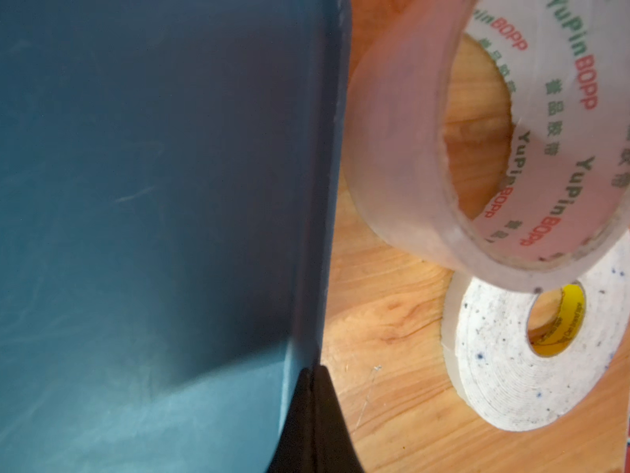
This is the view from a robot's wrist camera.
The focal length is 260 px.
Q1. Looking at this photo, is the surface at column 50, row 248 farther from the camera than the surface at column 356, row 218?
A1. No.

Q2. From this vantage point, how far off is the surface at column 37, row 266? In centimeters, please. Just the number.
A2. 8

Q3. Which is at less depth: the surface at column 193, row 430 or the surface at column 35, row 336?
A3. surface at column 35, row 336

